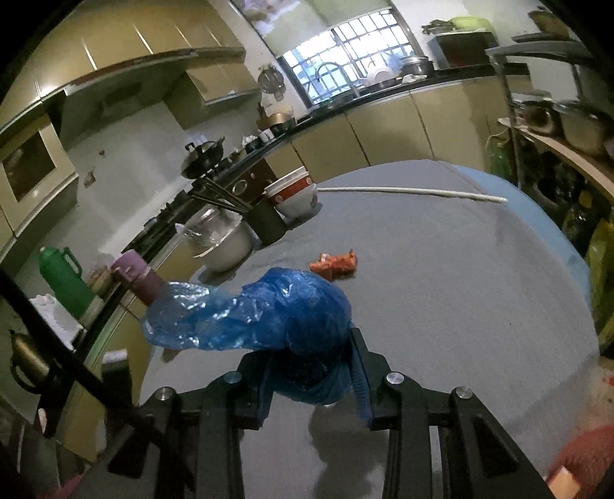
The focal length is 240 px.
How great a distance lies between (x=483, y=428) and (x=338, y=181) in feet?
2.29

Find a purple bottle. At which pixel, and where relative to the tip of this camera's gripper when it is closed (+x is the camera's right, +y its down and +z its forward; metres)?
(134, 273), offset (-0.320, -0.032, 0.212)

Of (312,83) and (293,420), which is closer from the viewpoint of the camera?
(293,420)

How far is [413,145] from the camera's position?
1207mm

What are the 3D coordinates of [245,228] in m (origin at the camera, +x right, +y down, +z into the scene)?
(-0.167, -0.106, 0.576)

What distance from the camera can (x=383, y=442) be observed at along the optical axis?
16.1 centimetres

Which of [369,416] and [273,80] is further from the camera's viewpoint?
[273,80]

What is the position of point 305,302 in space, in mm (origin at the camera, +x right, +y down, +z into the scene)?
(-2, 13, 97)

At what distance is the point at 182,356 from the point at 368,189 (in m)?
0.56

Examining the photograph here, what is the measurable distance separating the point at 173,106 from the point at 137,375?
1.72m

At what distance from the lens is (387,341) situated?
0.24m

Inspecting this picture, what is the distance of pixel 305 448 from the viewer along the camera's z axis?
0.619ft

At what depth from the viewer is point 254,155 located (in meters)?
1.15

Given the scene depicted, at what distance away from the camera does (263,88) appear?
5.316 feet

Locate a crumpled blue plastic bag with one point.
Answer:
(269, 319)

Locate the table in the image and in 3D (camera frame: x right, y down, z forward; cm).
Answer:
(461, 288), at (17.3, 2.1, 23.2)

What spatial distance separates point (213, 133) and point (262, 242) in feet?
5.23

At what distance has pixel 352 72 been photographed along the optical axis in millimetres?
1505

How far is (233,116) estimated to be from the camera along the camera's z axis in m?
1.77
